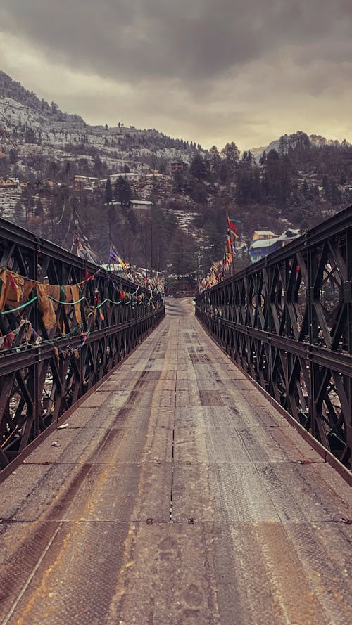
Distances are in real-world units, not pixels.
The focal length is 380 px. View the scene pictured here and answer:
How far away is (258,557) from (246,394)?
7.69 m

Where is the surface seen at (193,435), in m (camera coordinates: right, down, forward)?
(0.38, 2.60, 7.99)

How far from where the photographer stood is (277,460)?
6672mm

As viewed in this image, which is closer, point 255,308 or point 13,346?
point 13,346

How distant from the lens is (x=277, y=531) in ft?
14.9

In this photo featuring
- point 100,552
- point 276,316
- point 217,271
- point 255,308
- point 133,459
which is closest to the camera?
point 100,552

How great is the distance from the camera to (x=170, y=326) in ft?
147

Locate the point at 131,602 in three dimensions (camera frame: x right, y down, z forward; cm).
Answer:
(-42, 270, 351)

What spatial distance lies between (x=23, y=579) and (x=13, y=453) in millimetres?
3864

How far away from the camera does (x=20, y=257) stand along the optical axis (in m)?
6.94

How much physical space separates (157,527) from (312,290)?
489 cm

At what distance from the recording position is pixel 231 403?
10656 mm

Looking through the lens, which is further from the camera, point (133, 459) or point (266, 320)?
point (266, 320)

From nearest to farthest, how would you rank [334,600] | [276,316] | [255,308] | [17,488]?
1. [334,600]
2. [17,488]
3. [276,316]
4. [255,308]

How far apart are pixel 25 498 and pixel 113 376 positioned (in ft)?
30.7

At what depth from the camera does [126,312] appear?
20.1 meters

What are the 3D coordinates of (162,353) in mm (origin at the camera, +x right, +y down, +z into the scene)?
(-745, 2376, 21625)

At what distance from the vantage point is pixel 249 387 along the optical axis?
1251 centimetres

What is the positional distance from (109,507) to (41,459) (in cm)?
222

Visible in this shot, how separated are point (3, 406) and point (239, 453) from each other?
4188mm

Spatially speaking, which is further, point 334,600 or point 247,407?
point 247,407

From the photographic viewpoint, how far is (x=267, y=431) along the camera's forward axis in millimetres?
8234

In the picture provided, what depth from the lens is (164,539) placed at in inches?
174
